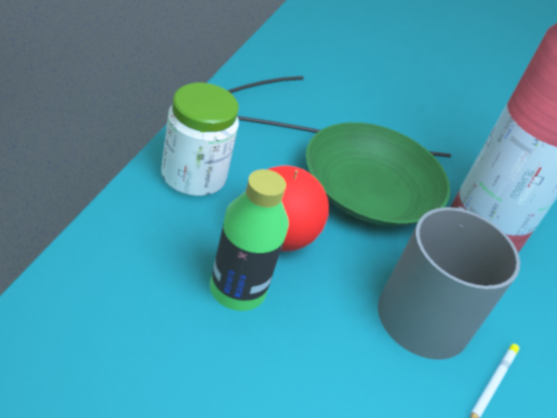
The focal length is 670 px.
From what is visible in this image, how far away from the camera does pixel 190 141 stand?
2.078 ft

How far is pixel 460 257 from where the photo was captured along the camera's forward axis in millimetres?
632

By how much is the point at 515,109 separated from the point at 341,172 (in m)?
0.21

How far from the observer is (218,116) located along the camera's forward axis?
0.63 metres

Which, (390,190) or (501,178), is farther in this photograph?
(390,190)

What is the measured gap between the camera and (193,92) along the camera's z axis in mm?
647

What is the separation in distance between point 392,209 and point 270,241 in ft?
0.78

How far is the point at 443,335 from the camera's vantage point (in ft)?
1.90

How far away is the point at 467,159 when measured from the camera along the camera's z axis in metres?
0.84

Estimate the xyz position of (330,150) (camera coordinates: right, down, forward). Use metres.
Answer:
(0.060, -0.067, 0.767)

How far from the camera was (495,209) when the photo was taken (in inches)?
26.56

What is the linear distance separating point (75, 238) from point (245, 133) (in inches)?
9.89

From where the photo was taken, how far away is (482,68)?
101.7cm

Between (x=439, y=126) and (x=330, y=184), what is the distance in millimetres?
223

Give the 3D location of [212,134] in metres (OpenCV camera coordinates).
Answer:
(-0.063, -0.071, 0.633)

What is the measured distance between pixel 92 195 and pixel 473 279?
3.466 feet

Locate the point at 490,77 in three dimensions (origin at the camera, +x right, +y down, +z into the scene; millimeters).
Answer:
(317, -198, 1004)

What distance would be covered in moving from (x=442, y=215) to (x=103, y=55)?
4.938 feet

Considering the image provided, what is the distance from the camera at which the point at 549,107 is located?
0.59 metres
